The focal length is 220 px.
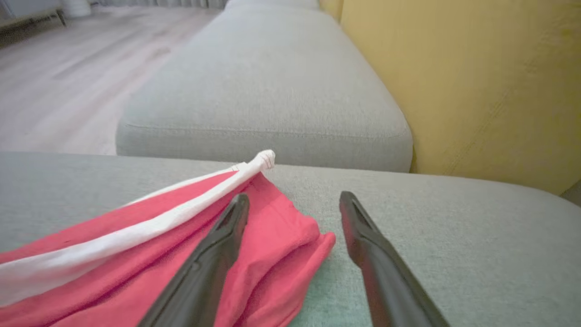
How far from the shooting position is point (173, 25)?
207.8cm

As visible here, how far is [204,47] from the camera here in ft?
1.803

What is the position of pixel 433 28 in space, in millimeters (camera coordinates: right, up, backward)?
(271, 293, -414)

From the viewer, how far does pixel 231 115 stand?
0.380 metres

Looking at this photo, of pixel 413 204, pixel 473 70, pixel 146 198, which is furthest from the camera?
pixel 473 70

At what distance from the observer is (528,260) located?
0.187 metres

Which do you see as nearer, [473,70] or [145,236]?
[145,236]

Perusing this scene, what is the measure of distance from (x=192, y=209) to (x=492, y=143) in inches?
16.82

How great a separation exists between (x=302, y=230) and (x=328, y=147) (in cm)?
24.8

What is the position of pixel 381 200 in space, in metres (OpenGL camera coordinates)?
(0.093, -0.019, -0.228)

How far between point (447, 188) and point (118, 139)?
0.511 meters

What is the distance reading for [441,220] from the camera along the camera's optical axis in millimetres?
212

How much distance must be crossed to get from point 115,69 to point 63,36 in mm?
1085

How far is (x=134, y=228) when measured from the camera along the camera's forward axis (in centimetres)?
15.3

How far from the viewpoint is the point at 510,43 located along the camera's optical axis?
274 millimetres

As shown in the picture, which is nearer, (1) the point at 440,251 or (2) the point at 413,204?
(1) the point at 440,251

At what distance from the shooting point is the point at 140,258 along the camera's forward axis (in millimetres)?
147

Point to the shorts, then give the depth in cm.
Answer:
(136, 245), 15.3 cm
